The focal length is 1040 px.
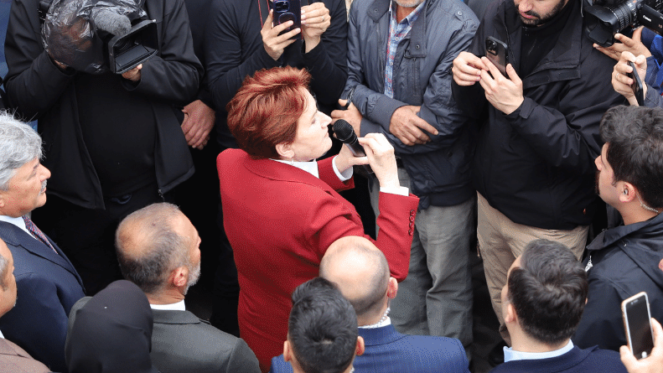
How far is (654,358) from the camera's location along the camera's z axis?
2.77 meters

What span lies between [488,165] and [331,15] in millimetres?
1061

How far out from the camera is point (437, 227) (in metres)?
4.92

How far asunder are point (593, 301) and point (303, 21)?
1.95 m

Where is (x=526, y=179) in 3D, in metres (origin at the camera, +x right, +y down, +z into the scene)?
(0.84, -0.03, 4.49)

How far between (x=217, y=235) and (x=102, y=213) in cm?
90

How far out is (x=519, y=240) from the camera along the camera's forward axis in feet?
15.3

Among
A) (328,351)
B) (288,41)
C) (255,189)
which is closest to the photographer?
(328,351)

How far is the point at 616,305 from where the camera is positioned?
3441 millimetres

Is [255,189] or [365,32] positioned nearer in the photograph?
[255,189]

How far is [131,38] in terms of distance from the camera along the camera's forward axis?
4.36m

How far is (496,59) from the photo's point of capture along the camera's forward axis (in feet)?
14.2

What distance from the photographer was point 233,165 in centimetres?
402

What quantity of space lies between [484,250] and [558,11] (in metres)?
1.20

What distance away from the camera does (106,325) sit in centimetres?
292

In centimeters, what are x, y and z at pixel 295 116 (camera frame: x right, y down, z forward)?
(-13, -26, 386)

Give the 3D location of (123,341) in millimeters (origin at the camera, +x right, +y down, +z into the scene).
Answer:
(-584, 436, 2926)

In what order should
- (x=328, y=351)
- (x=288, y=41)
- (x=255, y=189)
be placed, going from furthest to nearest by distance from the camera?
(x=288, y=41) → (x=255, y=189) → (x=328, y=351)

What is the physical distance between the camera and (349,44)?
497cm

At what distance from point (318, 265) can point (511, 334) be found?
1.00 metres

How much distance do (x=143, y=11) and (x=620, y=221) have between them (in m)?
2.20

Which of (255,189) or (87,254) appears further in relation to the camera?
(87,254)

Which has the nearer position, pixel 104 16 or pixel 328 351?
pixel 328 351
